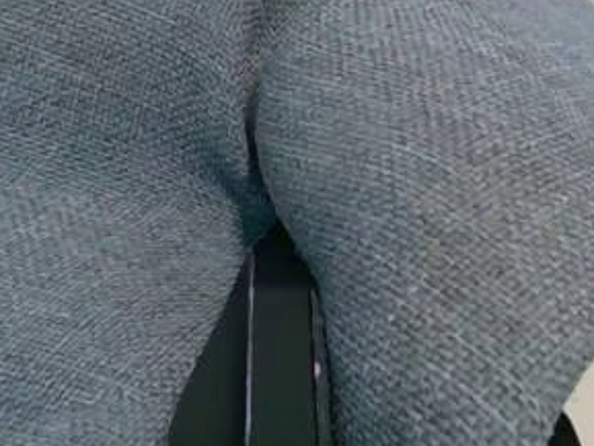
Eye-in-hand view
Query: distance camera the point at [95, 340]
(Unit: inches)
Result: Depth: 3.6 inches.
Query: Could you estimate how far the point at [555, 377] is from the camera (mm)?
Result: About 69 millimeters.
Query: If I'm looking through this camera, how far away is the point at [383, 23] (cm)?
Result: 9.4 centimeters, roughly.
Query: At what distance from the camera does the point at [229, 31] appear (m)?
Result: Looks like 0.100 meters.
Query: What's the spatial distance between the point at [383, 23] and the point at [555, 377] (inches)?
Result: Roughly 1.7 inches.
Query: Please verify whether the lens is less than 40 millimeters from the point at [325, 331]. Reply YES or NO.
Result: NO
